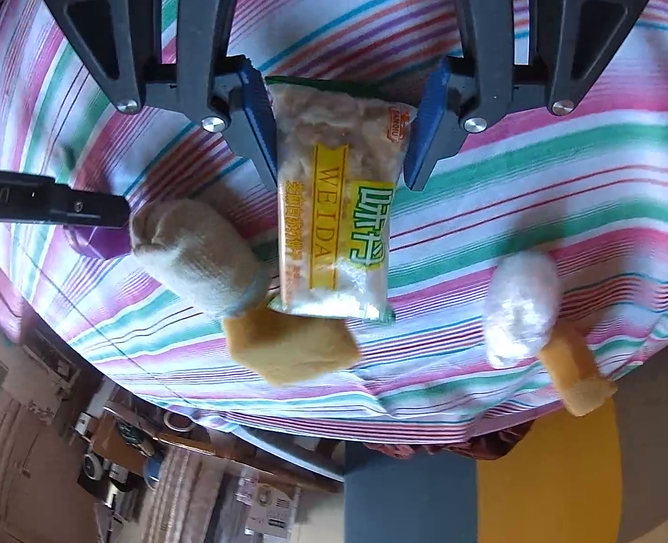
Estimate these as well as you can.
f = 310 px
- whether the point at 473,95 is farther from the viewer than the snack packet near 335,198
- Nope.
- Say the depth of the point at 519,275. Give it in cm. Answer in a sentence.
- From the viewpoint of this photo, the point at 519,275 is 13 centimetres away.
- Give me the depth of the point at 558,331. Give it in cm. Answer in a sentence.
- Along the camera's viewing axis, the point at 558,331 is 15 centimetres out.
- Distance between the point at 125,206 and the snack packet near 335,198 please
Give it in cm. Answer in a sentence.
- A string stretched from the point at 125,206 to the snack packet near 335,198 would measure 13 centimetres.
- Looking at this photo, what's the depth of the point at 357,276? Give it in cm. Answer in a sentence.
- The point at 357,276 appears at a camera distance of 12 centimetres.
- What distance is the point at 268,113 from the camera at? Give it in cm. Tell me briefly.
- The point at 268,113 sits 9 centimetres from the camera.
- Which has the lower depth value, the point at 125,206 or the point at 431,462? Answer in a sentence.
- Between the point at 125,206 and the point at 431,462, the lens is nearest to the point at 125,206.
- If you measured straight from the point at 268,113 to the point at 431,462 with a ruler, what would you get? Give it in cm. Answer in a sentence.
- The point at 268,113 and the point at 431,462 sit about 80 centimetres from each other.
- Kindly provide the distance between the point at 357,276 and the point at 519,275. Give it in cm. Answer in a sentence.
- The real-world distance between the point at 357,276 and the point at 519,275 is approximately 8 centimetres.
